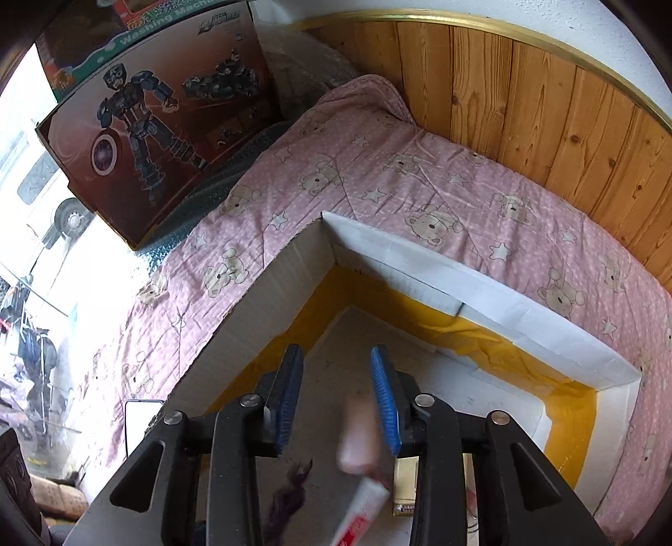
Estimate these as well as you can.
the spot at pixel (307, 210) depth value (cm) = 32.0
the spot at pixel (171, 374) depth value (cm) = 23.9
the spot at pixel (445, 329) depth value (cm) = 15.5
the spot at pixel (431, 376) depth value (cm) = 19.5
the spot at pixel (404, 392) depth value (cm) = 8.2
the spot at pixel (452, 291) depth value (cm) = 12.0
